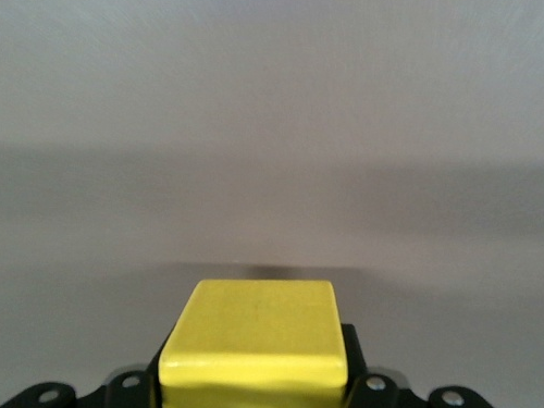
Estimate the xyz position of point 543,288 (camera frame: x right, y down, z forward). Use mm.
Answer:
(123, 38, 183)

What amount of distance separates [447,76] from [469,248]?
0.245ft

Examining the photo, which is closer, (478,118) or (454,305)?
(478,118)

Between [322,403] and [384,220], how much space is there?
0.085m

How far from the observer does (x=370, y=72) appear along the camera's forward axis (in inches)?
6.48

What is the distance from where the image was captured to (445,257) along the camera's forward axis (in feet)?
0.600

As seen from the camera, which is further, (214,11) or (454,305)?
(454,305)

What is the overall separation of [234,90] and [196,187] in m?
0.044

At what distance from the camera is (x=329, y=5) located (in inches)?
6.27

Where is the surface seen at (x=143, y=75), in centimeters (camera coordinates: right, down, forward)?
(-5.2, -5.2, 17.2)

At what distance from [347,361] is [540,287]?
112 mm

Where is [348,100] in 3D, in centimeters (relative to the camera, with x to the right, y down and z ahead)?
(3.1, -4.2, 16.8)

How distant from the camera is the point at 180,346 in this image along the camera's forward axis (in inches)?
5.04

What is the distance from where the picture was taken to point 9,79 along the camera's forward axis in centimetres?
17.8

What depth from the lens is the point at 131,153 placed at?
182mm

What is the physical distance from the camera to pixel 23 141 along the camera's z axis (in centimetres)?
18.4

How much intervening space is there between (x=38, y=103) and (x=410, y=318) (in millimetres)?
188

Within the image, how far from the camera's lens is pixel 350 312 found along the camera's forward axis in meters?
0.194

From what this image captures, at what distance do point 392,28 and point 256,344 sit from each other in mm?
126

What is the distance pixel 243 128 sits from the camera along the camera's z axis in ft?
0.574
